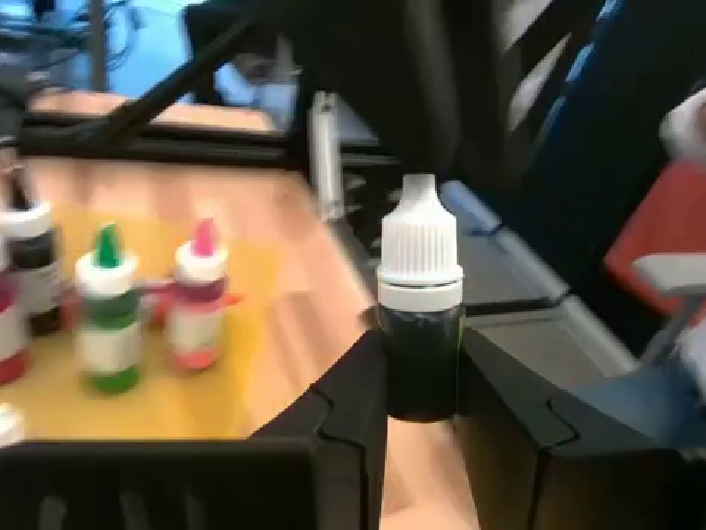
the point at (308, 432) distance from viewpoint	0.06m.
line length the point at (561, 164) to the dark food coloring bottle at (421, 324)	2.25m.
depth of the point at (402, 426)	0.35m.
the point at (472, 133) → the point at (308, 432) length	0.09m.
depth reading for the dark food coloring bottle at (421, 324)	0.09m.
